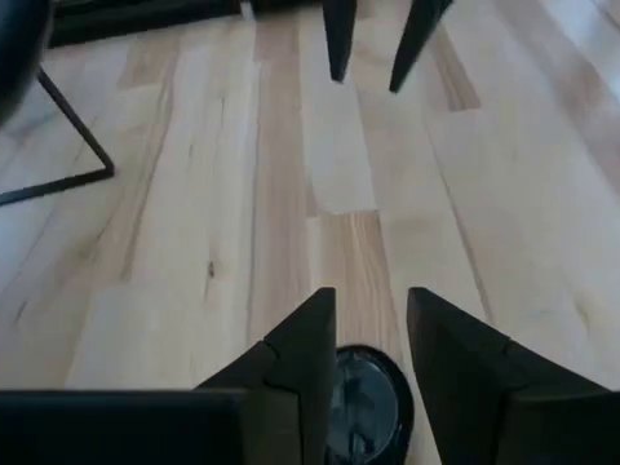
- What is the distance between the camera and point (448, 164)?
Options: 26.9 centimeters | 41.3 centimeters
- 26.9 centimeters
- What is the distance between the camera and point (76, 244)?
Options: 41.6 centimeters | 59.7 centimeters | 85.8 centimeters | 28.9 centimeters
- 28.9 centimeters
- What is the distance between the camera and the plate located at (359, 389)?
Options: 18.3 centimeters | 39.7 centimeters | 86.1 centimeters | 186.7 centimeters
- 18.3 centimeters
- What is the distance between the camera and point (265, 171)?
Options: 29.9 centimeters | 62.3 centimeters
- 29.9 centimeters
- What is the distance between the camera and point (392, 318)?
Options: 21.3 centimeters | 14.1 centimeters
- 21.3 centimeters
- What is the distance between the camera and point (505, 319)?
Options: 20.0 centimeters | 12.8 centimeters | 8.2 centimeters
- 20.0 centimeters
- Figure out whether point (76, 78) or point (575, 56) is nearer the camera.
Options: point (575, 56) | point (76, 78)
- point (575, 56)
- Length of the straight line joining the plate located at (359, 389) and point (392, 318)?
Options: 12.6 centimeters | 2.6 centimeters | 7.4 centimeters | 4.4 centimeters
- 4.4 centimeters
